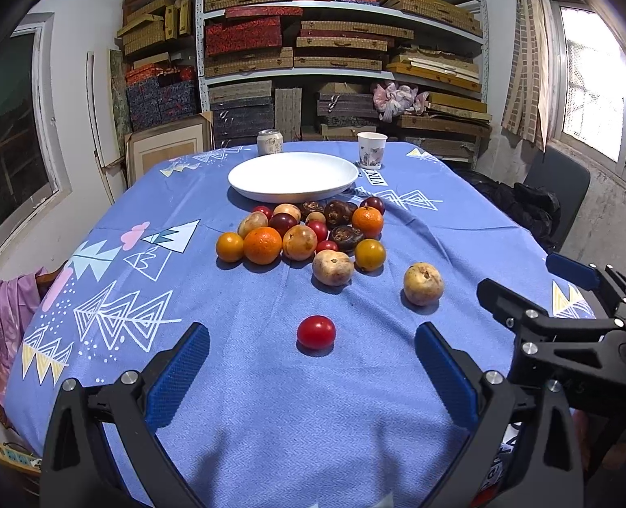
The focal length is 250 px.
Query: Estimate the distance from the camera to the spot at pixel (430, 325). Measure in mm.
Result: 101mm.
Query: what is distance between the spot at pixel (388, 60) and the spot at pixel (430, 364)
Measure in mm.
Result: 1762mm.
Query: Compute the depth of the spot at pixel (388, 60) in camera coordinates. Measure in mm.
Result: 1202mm.
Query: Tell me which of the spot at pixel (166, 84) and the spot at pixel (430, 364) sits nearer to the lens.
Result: The spot at pixel (430, 364).
